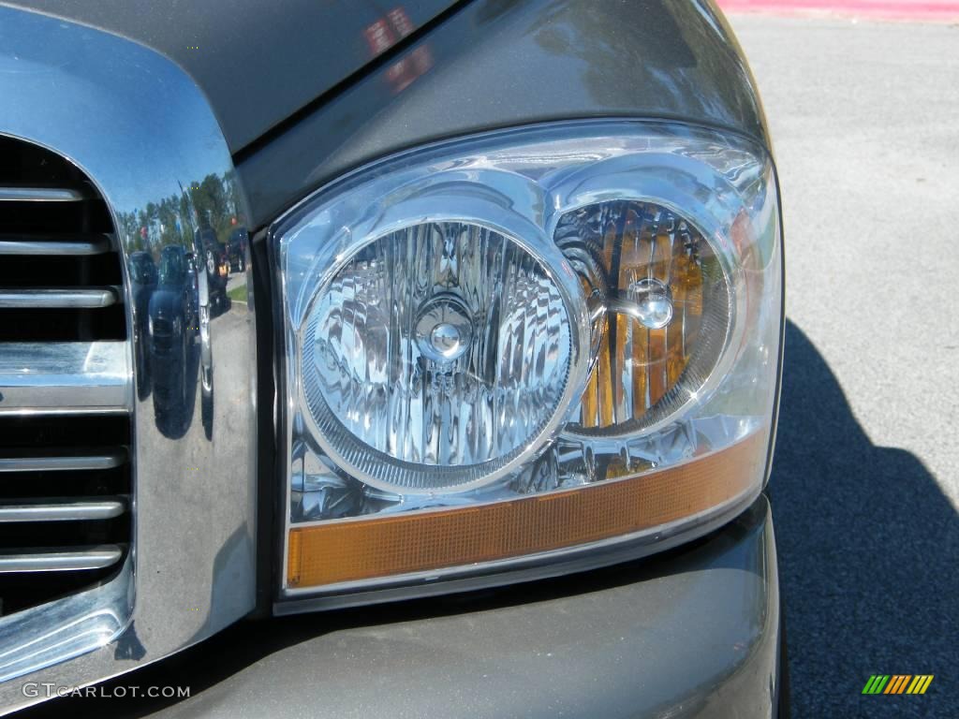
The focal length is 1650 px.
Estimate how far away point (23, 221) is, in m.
1.331
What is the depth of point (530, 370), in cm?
138.9
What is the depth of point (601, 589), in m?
1.416
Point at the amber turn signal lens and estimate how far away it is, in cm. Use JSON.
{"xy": [521, 520], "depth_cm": 139.4}
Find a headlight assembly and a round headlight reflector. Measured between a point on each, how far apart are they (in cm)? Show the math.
Headlight assembly: at (523, 352), depth ~ 138.5 cm
Round headlight reflector: at (437, 358), depth ~ 138.0 cm
Offset in the image plane ~ 7.3 cm
Depth offset = 138.5 - 138.0 = 0.5 cm
Straight-line distance = sqrt(offset in the image plane**2 + depth offset**2) = sqrt(7.3**2 + 0.5**2) = 7.3 cm
